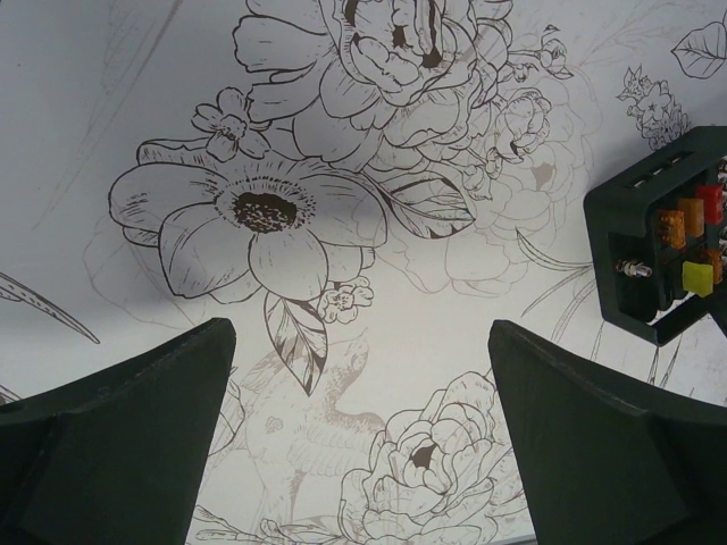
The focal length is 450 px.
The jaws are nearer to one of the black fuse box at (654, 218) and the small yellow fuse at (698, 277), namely the black fuse box.
